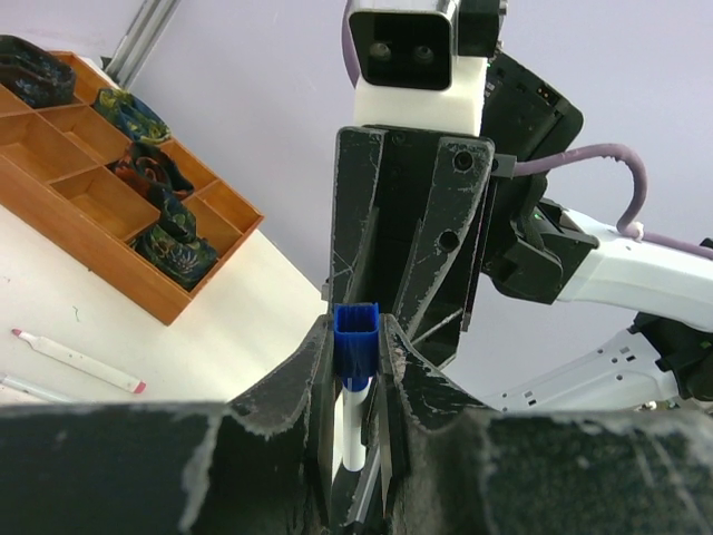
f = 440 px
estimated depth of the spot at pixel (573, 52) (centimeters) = 63.3
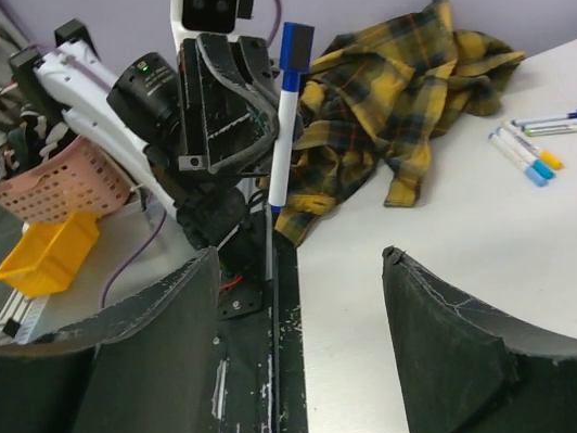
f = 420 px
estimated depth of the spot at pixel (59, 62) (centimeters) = 46.9
